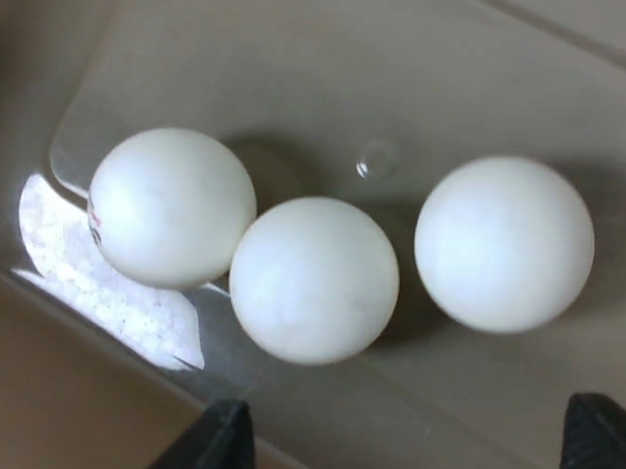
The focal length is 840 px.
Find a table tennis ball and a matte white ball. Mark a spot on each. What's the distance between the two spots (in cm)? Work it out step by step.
Table tennis ball: at (503, 228), depth ≈ 17.1 cm
Matte white ball: at (314, 268), depth ≈ 18.2 cm
Offset across the image ≈ 4.0 cm
Depth offset = 18.2 - 17.1 = 1.1 cm
Straight-line distance = √(offset across the image² + depth offset²) = √(4.0² + 1.1²) = 4.1 cm
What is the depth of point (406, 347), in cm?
21.3
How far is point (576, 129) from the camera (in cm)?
20.5
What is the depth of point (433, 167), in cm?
21.2
